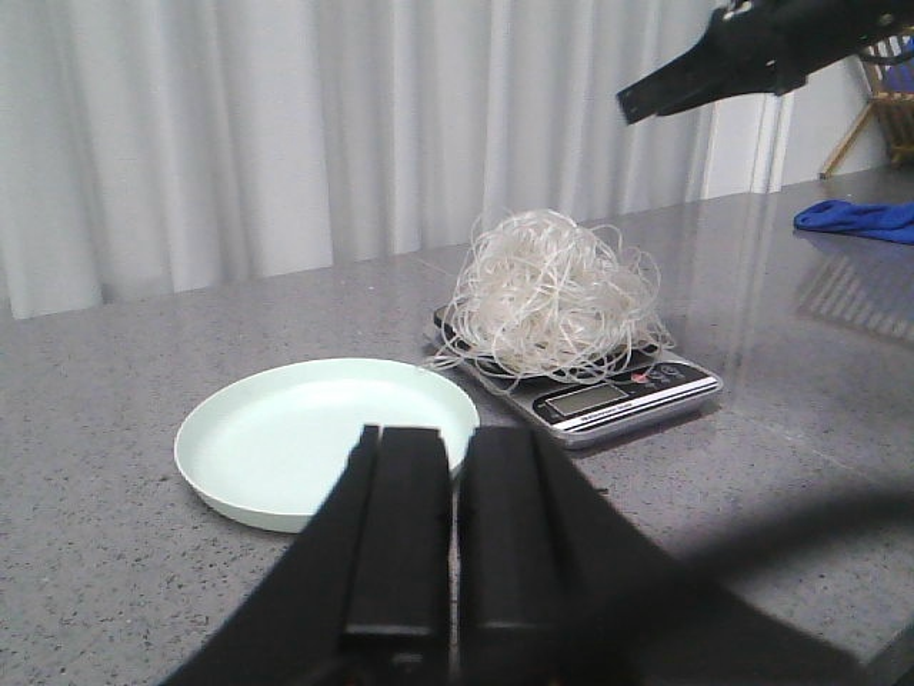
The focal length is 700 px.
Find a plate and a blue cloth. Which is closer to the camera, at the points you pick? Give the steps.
Plate: at (322, 445), depth ≈ 44.9 cm
Blue cloth: at (857, 217), depth ≈ 96.3 cm
Depths: 44.9 < 96.3
Closer: plate
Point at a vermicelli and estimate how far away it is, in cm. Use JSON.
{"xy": [550, 300], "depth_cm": 49.1}
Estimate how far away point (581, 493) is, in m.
0.090
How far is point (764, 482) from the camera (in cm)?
41.8
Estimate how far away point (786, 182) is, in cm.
129.2
